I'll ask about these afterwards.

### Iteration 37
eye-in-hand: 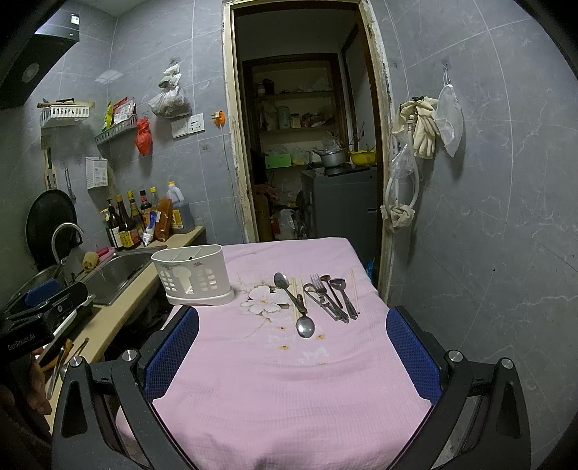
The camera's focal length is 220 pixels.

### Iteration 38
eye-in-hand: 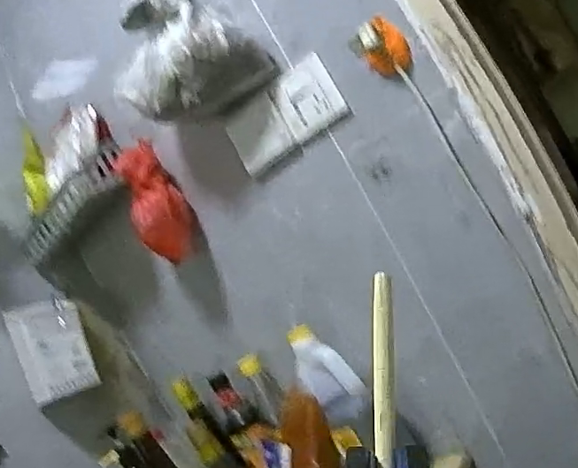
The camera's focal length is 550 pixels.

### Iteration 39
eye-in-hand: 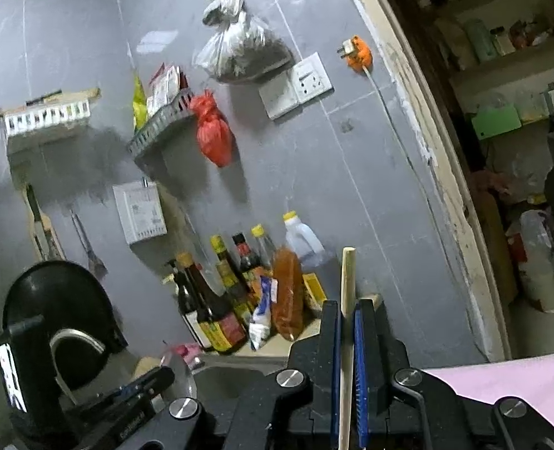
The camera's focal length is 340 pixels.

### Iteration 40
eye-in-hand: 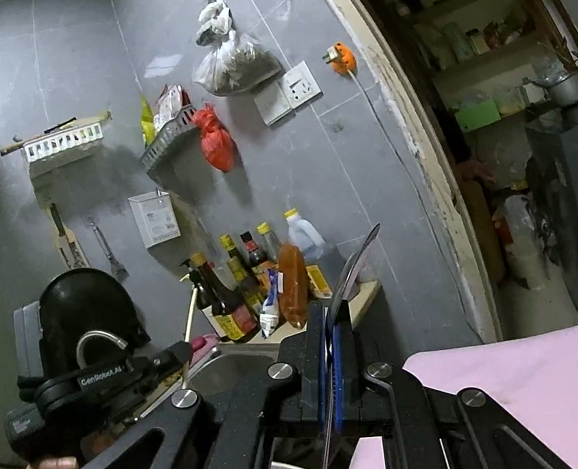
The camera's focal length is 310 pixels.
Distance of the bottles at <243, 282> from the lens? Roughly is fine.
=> about 86cm
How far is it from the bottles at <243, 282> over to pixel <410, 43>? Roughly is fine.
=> about 161cm
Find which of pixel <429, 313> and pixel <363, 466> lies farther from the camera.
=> pixel <429, 313>
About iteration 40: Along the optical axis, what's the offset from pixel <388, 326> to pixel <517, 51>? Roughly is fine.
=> about 38cm
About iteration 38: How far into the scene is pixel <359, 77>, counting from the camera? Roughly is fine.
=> about 63cm
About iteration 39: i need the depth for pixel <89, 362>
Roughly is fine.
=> about 70cm
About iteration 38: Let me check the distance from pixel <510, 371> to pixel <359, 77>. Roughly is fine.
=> about 40cm
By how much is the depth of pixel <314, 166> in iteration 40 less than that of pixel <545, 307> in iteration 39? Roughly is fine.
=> 53cm
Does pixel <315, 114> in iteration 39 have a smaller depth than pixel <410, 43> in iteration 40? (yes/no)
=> yes
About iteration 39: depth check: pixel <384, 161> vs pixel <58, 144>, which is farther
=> pixel <58, 144>
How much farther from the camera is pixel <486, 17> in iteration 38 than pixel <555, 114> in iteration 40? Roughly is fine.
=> 86cm
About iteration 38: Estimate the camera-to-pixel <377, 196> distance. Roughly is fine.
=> about 65cm
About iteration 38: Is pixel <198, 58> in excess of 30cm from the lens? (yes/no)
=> yes
